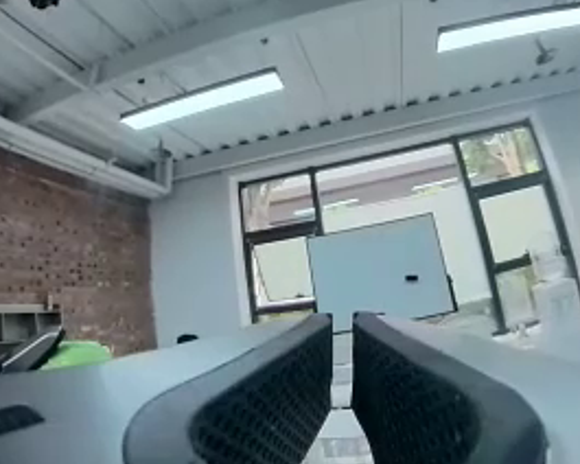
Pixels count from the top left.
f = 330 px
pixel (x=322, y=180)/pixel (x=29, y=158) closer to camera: pixel (x=29, y=158)
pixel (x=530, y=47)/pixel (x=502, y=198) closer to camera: pixel (x=530, y=47)
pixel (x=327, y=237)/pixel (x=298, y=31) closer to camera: pixel (x=298, y=31)
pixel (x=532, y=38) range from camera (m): 1.98
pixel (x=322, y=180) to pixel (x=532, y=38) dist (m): 2.60
